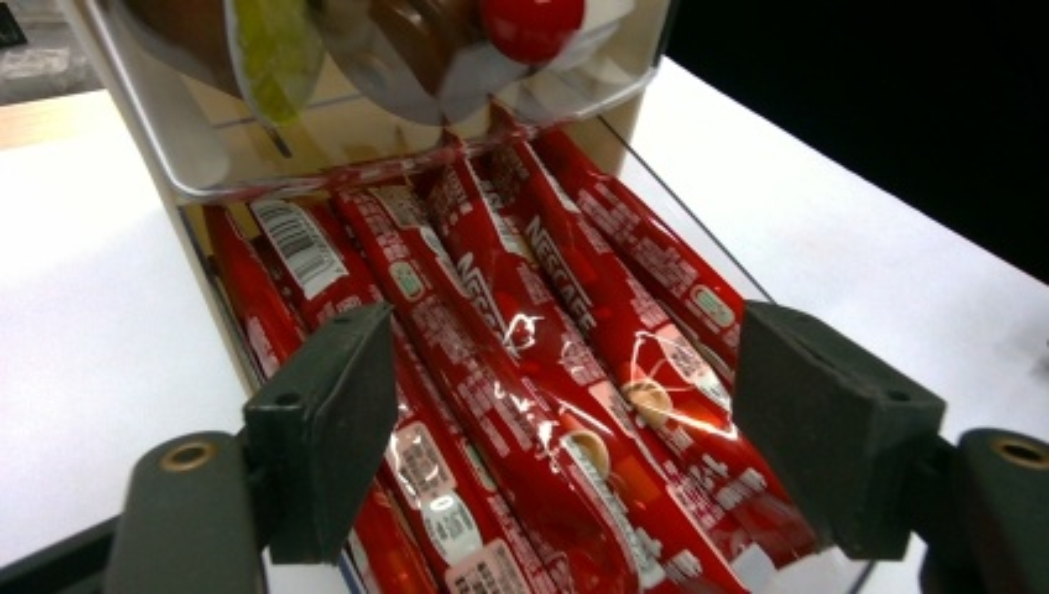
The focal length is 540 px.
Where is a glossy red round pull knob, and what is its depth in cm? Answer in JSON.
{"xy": [530, 25], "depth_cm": 8.5}
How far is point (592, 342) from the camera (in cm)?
14.8
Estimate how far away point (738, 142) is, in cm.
34.1
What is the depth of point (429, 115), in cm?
11.0
